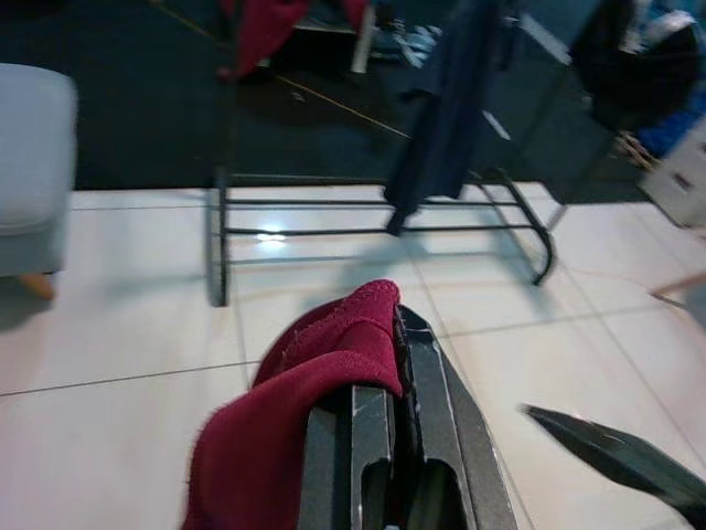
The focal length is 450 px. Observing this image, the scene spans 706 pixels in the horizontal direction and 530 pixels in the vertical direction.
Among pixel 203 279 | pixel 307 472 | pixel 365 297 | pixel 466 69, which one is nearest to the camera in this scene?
pixel 307 472

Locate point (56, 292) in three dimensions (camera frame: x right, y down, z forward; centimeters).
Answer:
(-70.7, 6.6, 104.1)

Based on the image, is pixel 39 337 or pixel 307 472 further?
pixel 39 337

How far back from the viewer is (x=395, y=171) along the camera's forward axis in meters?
1.042

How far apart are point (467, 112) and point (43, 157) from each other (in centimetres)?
87.5

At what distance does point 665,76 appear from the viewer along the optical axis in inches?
38.57

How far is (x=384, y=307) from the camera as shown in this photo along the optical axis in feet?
0.333

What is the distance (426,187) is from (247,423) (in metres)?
0.982

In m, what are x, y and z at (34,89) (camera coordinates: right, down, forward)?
(-0.714, -0.384, 0.980)

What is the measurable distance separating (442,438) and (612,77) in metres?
1.232

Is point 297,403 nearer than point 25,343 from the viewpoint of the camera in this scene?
Yes

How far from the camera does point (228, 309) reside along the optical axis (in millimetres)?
1122

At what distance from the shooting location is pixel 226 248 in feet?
3.577

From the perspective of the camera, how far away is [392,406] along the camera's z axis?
0.072 m

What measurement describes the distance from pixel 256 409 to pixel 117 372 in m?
1.033

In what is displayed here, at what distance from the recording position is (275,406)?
7.8 cm

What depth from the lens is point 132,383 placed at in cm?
95.5

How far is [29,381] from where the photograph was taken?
0.912 meters

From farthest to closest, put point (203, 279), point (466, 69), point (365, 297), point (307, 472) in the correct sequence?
1. point (203, 279)
2. point (466, 69)
3. point (365, 297)
4. point (307, 472)

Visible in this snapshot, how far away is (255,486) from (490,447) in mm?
43

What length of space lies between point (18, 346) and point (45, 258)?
21.2 centimetres

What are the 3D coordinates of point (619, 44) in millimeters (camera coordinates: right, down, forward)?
(605, -506, 1023)

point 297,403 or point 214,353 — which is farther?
point 214,353
